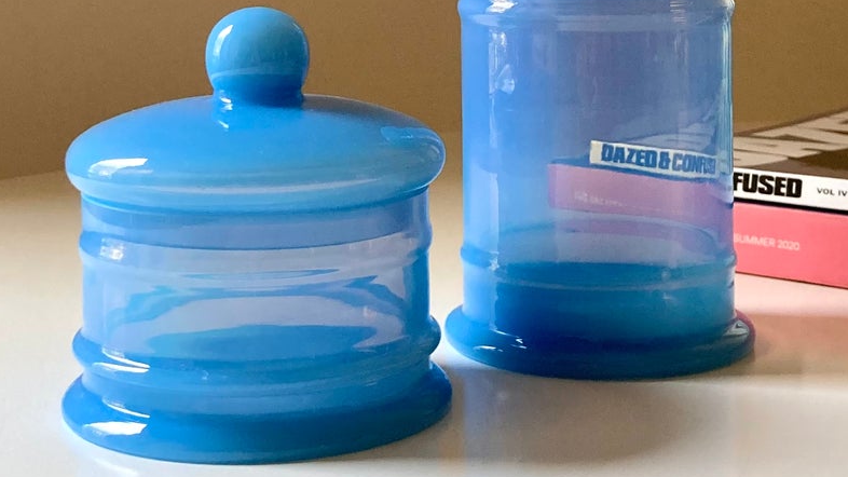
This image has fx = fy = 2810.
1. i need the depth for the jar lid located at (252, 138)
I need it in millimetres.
775 mm.
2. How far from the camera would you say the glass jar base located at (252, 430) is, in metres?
0.773 m.
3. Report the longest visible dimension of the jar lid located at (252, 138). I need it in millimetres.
102 mm.
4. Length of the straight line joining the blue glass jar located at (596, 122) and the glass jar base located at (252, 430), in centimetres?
15.7 cm.
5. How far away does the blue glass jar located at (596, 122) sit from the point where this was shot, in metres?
0.863 m.
